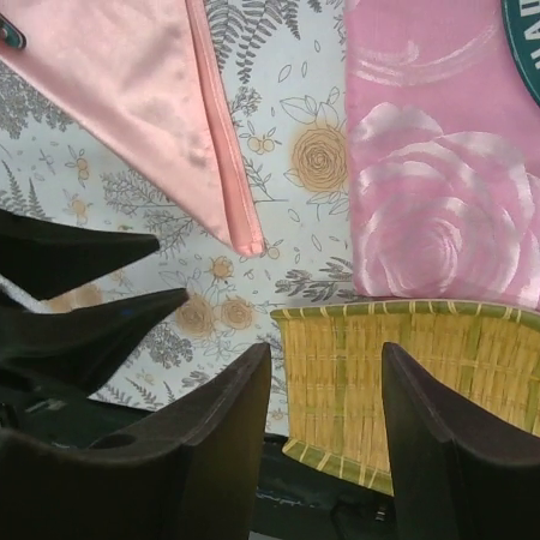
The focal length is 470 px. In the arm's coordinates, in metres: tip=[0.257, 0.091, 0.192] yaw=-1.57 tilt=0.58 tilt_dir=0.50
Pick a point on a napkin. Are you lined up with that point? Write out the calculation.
Napkin: at (130, 66)
Where the gripper would land: (406, 233)
Offset right in the picture ~ -0.198 m
Offset up in the picture ~ 0.100 m
Picture right, in the arm's axes = (cos(yaw), sin(yaw)) = (cos(-1.57), sin(-1.57)) = (0.001, -1.000)
Picture up, in the arm's axes = (-sin(yaw), cos(yaw)) = (1.000, 0.001)
Move = offset right * picture right + offset up * picture up = -0.198 * (0.001, -1.000) + 0.100 * (1.000, 0.001) = (0.100, 0.198) m
Goal = tip + move = (0.257, 0.091) + (0.100, 0.198) = (0.357, 0.289) m
Distance to move = sqrt(0.100**2 + 0.198**2) = 0.222 m
Lined up (within 0.02 m)? 0.222 >= 0.02, so no
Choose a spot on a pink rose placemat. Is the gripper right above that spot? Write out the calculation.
Pink rose placemat: at (479, 204)
Where the gripper would land: (406, 233)
Offset right in the picture ~ 0.042 m
Offset up in the picture ~ 0.019 m
Picture right, in the arm's axes = (cos(yaw), sin(yaw)) = (cos(-1.57), sin(-1.57)) = (0.001, -1.000)
Picture up, in the arm's axes = (-sin(yaw), cos(yaw)) = (1.000, 0.001)
Move = offset right * picture right + offset up * picture up = 0.042 * (0.001, -1.000) + 0.019 * (1.000, 0.001) = (0.019, -0.042) m
Goal = tip + move = (0.257, 0.091) + (0.019, -0.042) = (0.276, 0.049) m
Distance to move = sqrt(0.019**2 + (-0.042)**2) = 0.046 m
Lined up (within 0.02 m)? 0.046 >= 0.02, so no
